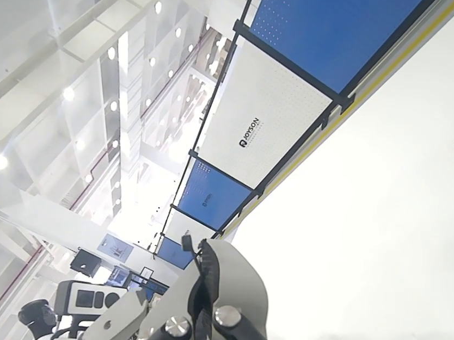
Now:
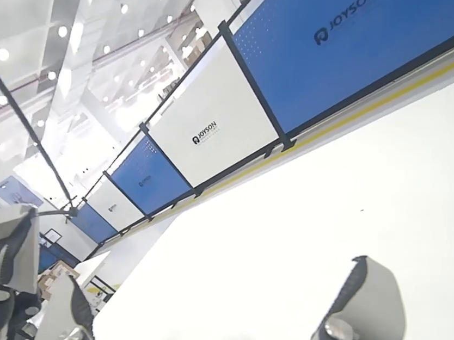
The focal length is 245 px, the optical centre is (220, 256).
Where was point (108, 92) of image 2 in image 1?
[158, 137]
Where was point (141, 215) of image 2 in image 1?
[212, 232]
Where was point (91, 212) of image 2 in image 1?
[170, 243]
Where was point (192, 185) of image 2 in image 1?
[252, 187]
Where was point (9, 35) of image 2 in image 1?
[81, 128]
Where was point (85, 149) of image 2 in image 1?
[153, 192]
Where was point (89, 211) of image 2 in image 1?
[168, 243]
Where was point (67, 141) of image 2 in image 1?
[138, 190]
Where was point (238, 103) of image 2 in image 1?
[273, 89]
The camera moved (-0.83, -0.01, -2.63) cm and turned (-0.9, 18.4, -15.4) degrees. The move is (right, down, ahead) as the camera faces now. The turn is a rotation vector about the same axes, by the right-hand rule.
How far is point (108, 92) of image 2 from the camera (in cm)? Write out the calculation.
In image 1: (158, 137)
Lens distortion: small
With the camera's turn undone = (158, 137) rotated by (0.9, -18.4, 15.4) degrees = (105, 92)
Disparity in x = 105 - 108 = -3 px, too small to triangulate
Depth ≈ 473.3 cm
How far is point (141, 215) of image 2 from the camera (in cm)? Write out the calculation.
In image 1: (212, 232)
Lens distortion: small
With the camera's turn undone = (212, 232) rotated by (0.9, -18.4, 15.4) degrees = (138, 214)
Disparity in x = 138 - 141 = -3 px, too small to triangulate
Depth ≈ 378.3 cm
